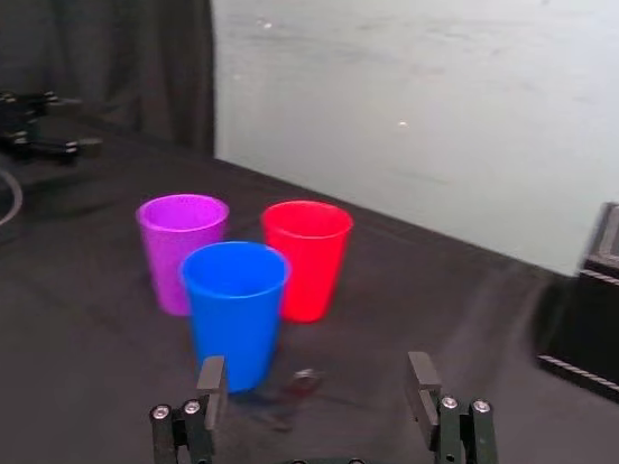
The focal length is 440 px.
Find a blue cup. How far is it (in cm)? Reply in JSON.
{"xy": [234, 279], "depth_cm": 30.3}
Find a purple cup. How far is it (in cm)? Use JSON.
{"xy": [167, 234], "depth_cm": 30.3}
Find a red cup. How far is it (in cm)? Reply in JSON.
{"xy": [322, 221], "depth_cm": 36.1}
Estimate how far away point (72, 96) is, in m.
0.866
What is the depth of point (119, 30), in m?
0.865
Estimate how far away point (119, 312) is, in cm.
34.7
